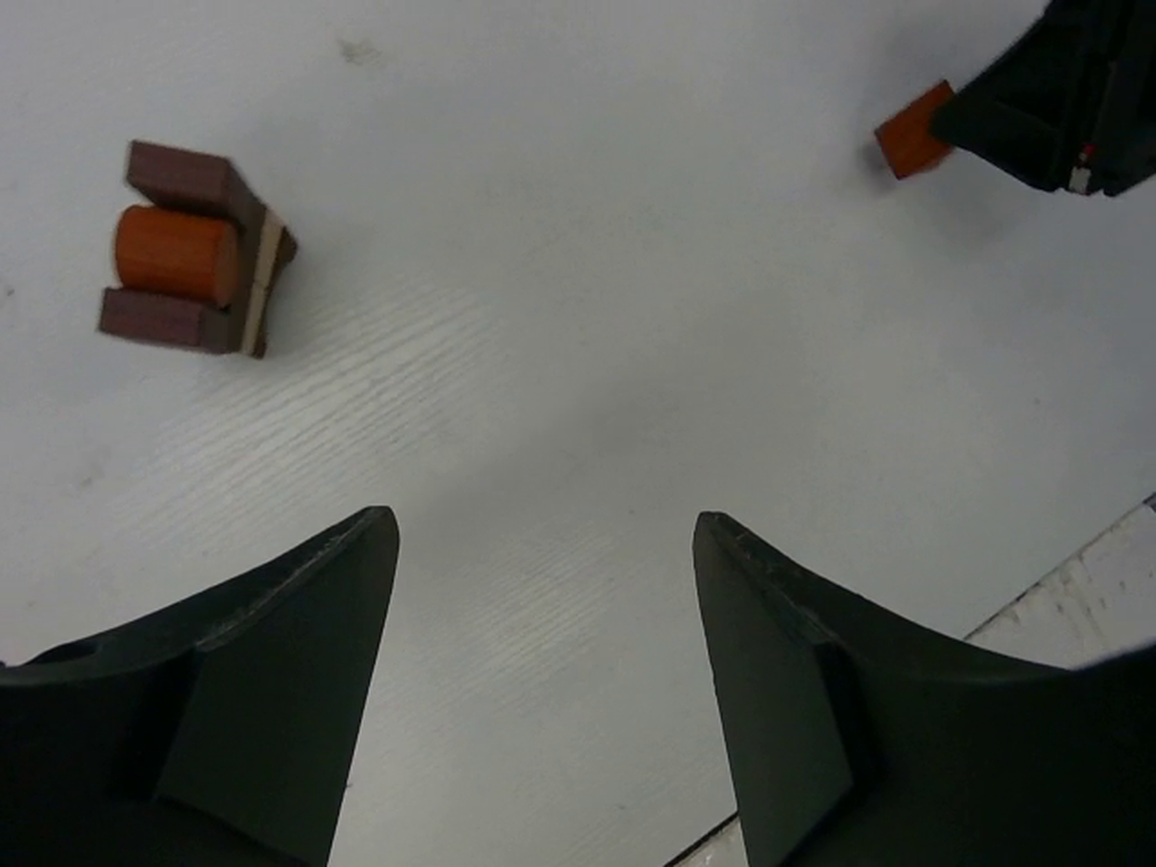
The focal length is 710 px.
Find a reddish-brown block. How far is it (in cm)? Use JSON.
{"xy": [913, 152], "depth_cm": 35.0}
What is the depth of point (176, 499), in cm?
32.6
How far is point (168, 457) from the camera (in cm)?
32.6
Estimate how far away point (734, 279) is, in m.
0.377
